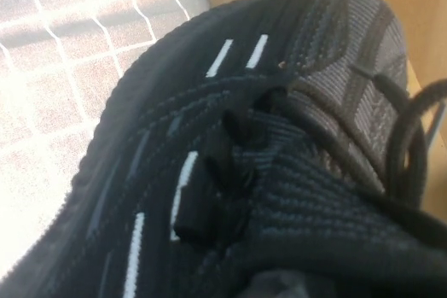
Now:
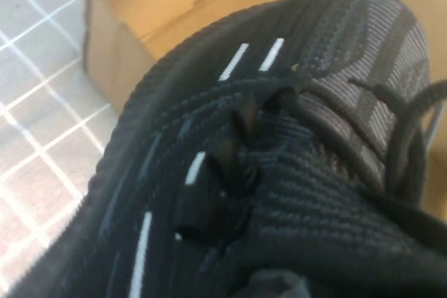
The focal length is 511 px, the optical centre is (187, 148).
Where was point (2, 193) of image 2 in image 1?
[112, 62]
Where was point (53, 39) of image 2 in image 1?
out of view
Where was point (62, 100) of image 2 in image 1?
[181, 5]
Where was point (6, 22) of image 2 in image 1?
out of view
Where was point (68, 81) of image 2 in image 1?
out of view
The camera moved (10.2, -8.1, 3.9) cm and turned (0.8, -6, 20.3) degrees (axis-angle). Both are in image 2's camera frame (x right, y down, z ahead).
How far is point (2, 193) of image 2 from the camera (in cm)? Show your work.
In image 1: (112, 62)
Lens distortion: small
Without the rotation = (112, 62) rotated by (-0.8, 6, -20.3) degrees = (142, 92)
Disparity in x = 142 - 2 = 140 px
Pixels from centre = 142 - 187 = -45 px
Depth = (focal length * move right - pixels from centre * move ahead) / disparity = (511 * 10.2 - (-45) * 3.9) / 140 = (5212.2 - (-175.5)) / 140 = 5387.7 / 140 = 38.5 cm
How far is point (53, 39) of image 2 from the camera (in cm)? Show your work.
In image 1: out of view, so can't triangulate
Depth ≈ 43.8 cm
